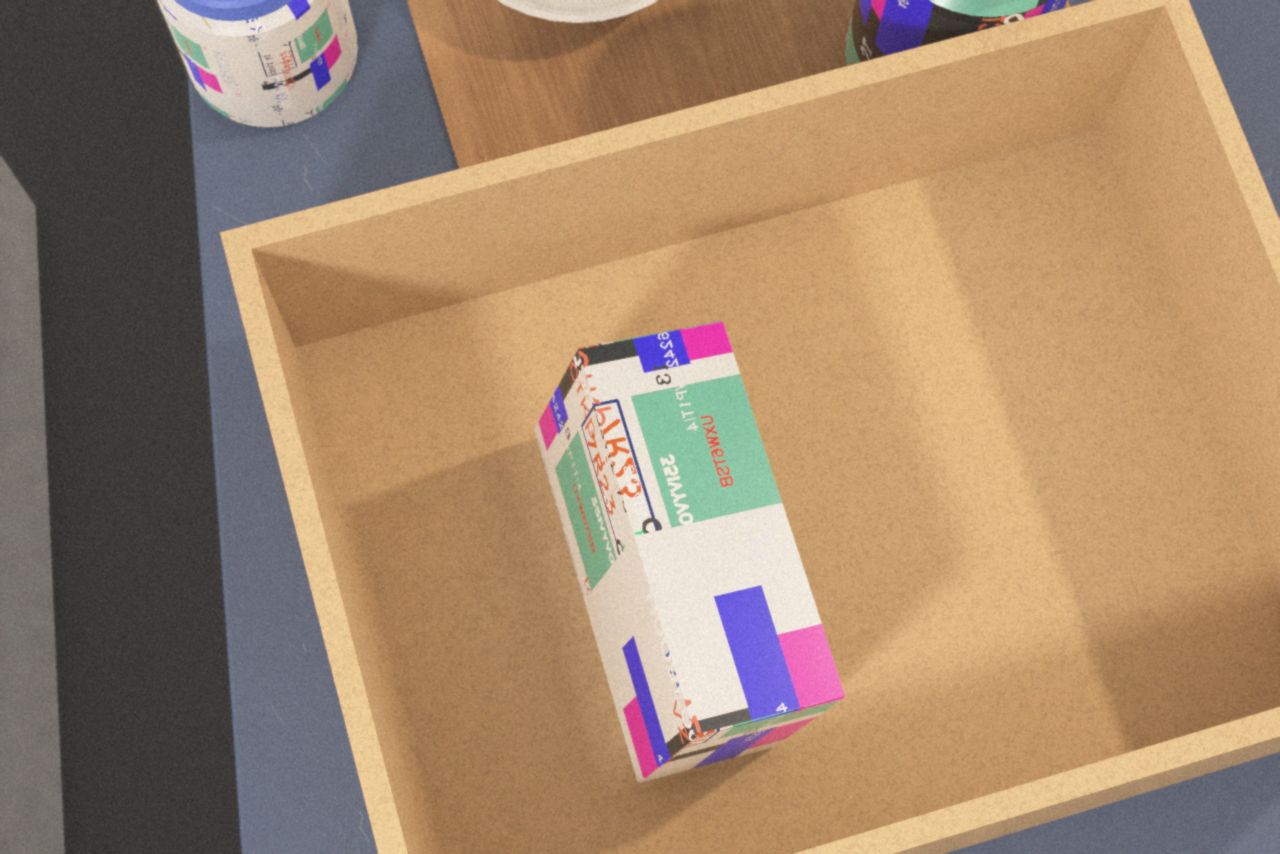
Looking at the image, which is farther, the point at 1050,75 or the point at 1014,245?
the point at 1014,245

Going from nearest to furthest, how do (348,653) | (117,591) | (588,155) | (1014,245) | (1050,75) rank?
(348,653), (588,155), (1050,75), (1014,245), (117,591)

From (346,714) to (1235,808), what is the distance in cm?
37.7

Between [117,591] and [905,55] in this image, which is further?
[117,591]

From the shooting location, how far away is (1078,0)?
973 millimetres

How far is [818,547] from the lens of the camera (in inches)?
35.07

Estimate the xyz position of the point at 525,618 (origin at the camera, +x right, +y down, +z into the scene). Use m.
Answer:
(-0.049, 0.082, 0.880)

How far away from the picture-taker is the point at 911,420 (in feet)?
2.98

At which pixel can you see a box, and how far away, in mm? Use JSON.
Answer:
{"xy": [684, 551], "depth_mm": 788}

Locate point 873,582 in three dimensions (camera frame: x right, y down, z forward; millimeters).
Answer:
(100, 67, 887)

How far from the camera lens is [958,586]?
0.89 m

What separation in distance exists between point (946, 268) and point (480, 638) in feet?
0.87

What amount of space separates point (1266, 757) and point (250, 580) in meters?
0.44

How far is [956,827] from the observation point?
74.1cm

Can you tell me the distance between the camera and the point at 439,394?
2.982 ft

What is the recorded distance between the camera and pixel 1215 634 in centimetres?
88.2

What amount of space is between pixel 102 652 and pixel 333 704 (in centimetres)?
74.7

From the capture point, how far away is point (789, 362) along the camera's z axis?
915mm
